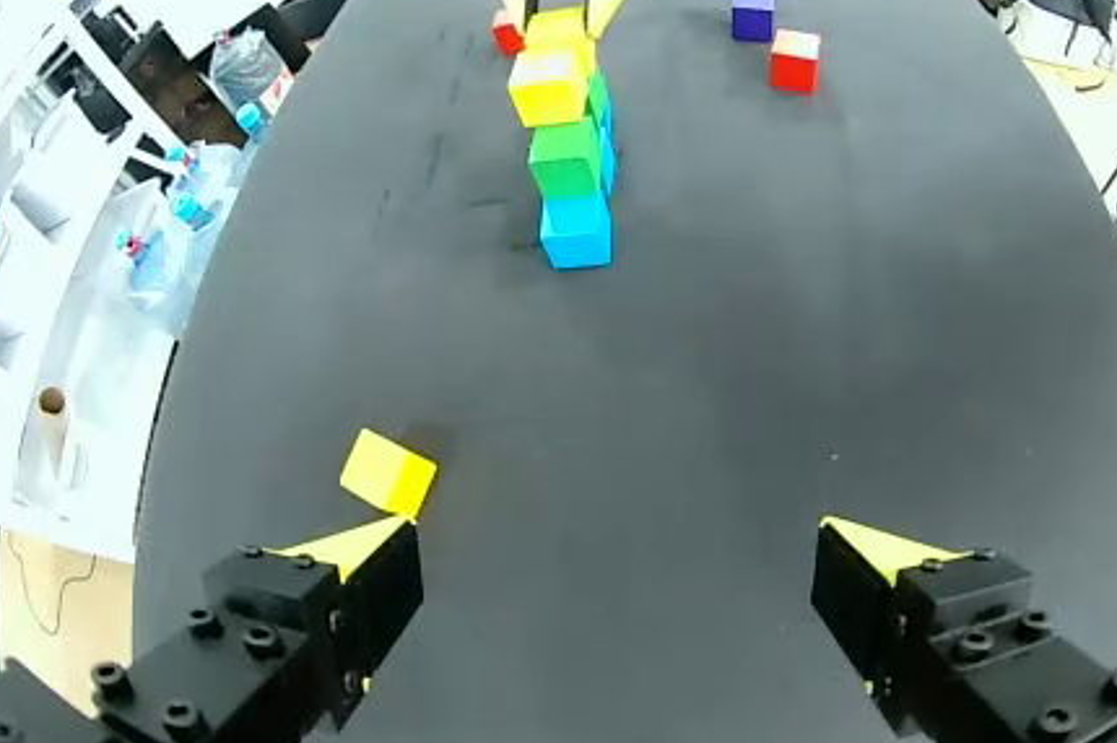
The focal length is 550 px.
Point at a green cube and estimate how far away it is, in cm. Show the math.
Position in the image: (564, 159)
Edge pixels: (528, 160), (598, 154)
Apparent size = √((598 − 528)² + (160 − 154)²) = 70 px
Actual size ≈ 3.4 cm
Depth = focal length × actual size / apparent size = 550 × 3.4 / 70 = 26.7 cm
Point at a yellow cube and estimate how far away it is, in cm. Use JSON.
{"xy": [546, 81], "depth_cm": 23.8}
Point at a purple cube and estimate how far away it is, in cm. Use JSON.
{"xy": [754, 3], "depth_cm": 33.6}
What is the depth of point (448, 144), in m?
0.362
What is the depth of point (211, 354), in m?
0.320
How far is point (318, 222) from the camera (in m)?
0.354
